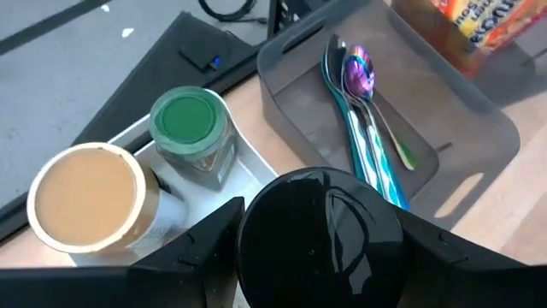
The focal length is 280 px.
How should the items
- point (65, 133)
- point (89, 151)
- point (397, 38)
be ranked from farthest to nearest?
point (65, 133)
point (397, 38)
point (89, 151)

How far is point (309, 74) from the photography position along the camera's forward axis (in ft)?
1.019

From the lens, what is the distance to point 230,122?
7.67 inches

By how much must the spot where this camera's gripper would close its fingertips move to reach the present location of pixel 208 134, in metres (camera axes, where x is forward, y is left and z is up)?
(0.055, 0.050, 0.032)

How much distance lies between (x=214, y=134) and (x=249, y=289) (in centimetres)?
10.8

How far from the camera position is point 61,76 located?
1.154 metres

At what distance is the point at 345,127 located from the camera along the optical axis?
295 mm

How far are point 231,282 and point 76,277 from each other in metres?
0.054

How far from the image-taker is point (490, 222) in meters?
0.283

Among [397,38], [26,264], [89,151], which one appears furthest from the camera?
[397,38]

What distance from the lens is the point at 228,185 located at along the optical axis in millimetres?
264

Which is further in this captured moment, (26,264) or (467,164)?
(467,164)

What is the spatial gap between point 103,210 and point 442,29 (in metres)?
0.345

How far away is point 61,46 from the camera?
1.195 metres

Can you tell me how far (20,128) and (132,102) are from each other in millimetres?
786

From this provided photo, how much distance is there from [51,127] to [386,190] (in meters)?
1.309

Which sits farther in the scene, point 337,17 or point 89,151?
point 337,17

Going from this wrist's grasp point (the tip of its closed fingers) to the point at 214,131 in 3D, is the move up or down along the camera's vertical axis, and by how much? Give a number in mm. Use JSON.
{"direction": "up", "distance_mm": 34}

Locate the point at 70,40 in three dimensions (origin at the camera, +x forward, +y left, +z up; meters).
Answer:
(1.207, 0.905, 0.512)

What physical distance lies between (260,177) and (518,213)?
276 mm

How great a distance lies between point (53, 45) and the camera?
3.908 feet

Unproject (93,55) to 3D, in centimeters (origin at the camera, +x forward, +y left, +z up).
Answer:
(119.6, 79.5, 44.3)

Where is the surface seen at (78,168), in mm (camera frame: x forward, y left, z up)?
(146, 105, -6)

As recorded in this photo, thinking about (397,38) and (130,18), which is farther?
(130,18)

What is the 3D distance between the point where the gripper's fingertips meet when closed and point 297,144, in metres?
0.151

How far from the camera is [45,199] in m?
0.141

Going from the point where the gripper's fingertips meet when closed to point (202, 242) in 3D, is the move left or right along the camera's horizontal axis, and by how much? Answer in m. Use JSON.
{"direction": "left", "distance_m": 0.028}
